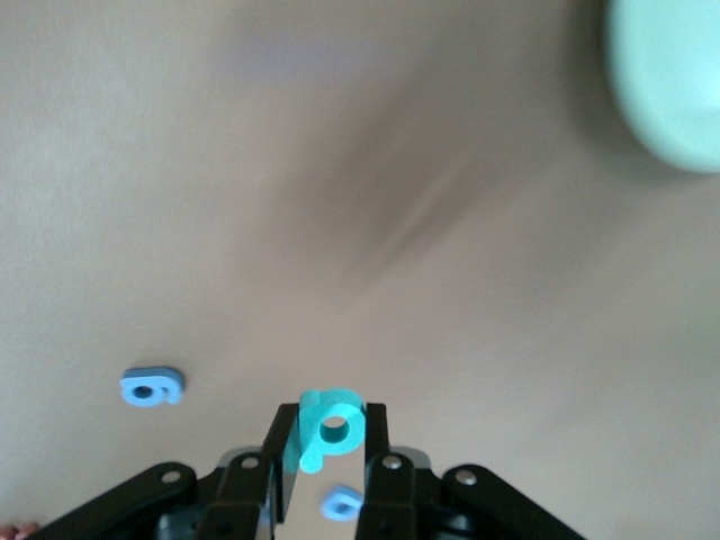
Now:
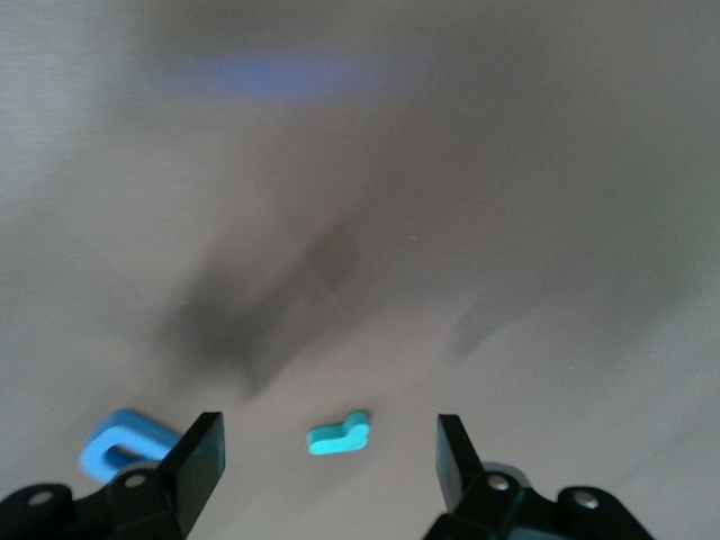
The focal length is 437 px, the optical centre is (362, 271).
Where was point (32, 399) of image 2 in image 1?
[306, 485]
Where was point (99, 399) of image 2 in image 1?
[332, 483]
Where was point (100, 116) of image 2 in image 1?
[353, 381]
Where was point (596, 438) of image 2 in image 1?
[590, 481]
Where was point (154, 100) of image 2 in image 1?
[373, 373]
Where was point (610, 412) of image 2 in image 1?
[596, 466]
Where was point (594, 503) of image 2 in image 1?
on the gripper
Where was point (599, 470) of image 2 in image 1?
[596, 499]
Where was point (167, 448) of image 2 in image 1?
[361, 504]
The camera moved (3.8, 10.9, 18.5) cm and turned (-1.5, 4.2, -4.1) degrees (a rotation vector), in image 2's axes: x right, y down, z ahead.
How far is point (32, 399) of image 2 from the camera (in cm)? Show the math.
Same point in image 1: (306, 485)
Lens distortion: small
Corrected for the turn = (306, 485) rotated by (1.5, -4.2, 4.1) degrees = (259, 468)
Parallax in x = 259 - 32 = 227 px
Pixels from centre = 259 - 362 = -103 px
Depth = (focal length * move right - pixels from centre * move ahead) / parallax = (437 * 3.8 - (-103) * 18.5) / 227 = (1660.6 - (-1905.5)) / 227 = 3566.1 / 227 = 15.7 cm
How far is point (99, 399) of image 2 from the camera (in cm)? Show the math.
Same point in image 1: (332, 483)
Lens distortion: small
Corrected for the turn = (332, 483) rotated by (1.5, -4.2, 4.1) degrees = (285, 467)
Parallax in x = 285 - 99 = 186 px
Pixels from centre = 285 - 362 = -77 px
Depth = (focal length * move right - pixels from centre * move ahead) / parallax = (437 * 3.8 - (-77) * 18.5) / 186 = (1660.6 - (-1424.5)) / 186 = 3085.1 / 186 = 16.6 cm
